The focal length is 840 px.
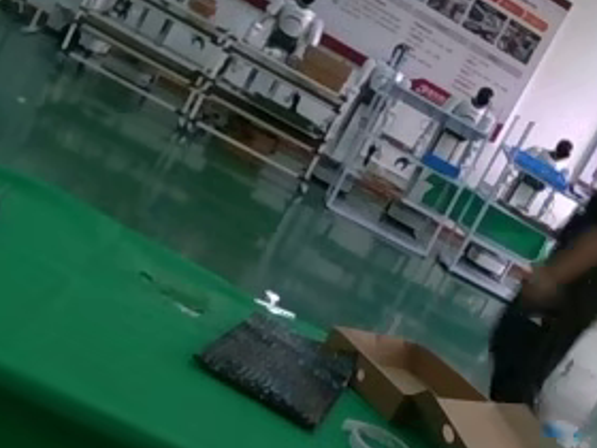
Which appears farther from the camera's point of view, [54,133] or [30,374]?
[54,133]

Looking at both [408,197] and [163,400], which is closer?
[163,400]

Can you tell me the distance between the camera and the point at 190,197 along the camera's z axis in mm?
5142

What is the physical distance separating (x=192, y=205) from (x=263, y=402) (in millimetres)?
4009

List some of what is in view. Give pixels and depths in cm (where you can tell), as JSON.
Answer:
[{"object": "keyboard", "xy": [282, 372], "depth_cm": 111.5}, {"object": "tape roll", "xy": [374, 446], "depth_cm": 104.3}, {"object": "small open carton", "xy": [463, 436], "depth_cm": 109.6}, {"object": "person", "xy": [591, 263]}]

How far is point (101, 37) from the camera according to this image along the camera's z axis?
703.2 cm

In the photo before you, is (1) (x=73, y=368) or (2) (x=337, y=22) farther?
(2) (x=337, y=22)

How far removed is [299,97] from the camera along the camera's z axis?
704.0 centimetres

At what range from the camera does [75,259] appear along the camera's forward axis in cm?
116.3

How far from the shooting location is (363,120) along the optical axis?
7.054 m

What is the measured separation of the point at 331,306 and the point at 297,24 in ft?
10.742

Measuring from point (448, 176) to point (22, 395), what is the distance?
620.8 centimetres

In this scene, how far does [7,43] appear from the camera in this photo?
6500mm

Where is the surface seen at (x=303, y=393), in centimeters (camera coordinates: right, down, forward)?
(0.8, 21.9, 108.0)

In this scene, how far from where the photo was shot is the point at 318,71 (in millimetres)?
7013

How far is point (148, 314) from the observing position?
43.63 inches

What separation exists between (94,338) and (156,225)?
11.408ft

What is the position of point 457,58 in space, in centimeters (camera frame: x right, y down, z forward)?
(146.4, -151.2, 766.9)
